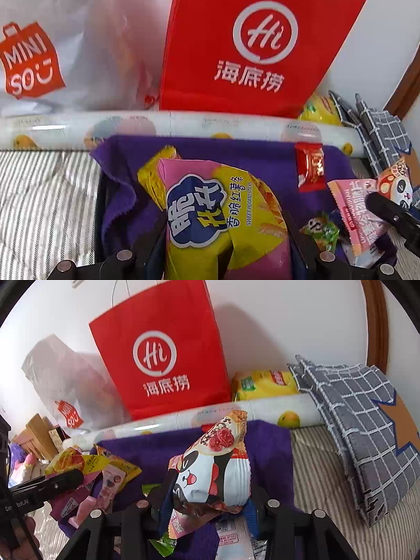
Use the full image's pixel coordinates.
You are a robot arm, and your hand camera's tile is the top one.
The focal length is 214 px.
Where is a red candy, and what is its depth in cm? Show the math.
Location: (309, 166)
Edges: (309, 143), (313, 191)
Span in the image = sqrt((313 - 309)**2 + (191 - 143)**2) = 48 px
Physical span ~ 6.7 cm
Depth = focal length * physical span / span in the image = 214 * 6.7 / 48 = 29.9 cm
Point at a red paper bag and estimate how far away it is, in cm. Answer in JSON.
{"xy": [257, 38], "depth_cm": 22.6}
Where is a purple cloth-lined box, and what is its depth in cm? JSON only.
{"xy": [257, 156], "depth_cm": 27.1}
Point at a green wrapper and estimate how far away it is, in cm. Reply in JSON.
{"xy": [323, 229], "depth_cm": 18.1}
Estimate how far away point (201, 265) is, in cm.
7.7
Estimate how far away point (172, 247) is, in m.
0.082
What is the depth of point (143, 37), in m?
0.289
